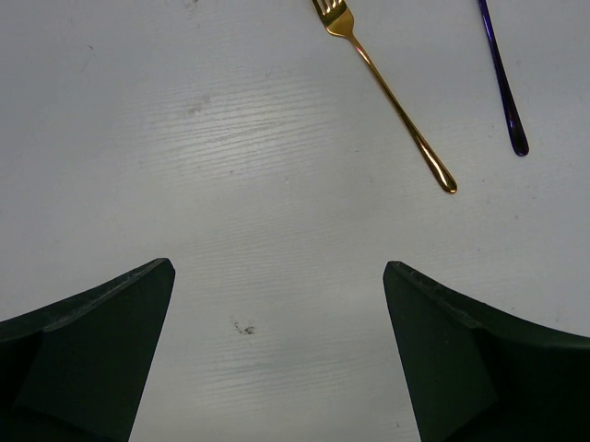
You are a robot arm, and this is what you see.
**Of the two, the point at (28, 322) and the point at (529, 144), which one is farther back?**
The point at (529, 144).

**Taking the point at (450, 420) as the reference, how far behind it is the point at (61, 155) in depth? Answer in cm.**
Roughly 20.9 centimetres.

**Can you see whether the point at (485, 216) or the point at (452, 421) is farther from the camera?**
The point at (485, 216).

**Estimate the distance between the camera and the point at (219, 112). Answer in cm.**
Roughly 29.2 centimetres.

**What's the spatial distance between the point at (219, 112) and the point at (450, 420)? Answer in cm.**
Roughly 26.5 centimetres.

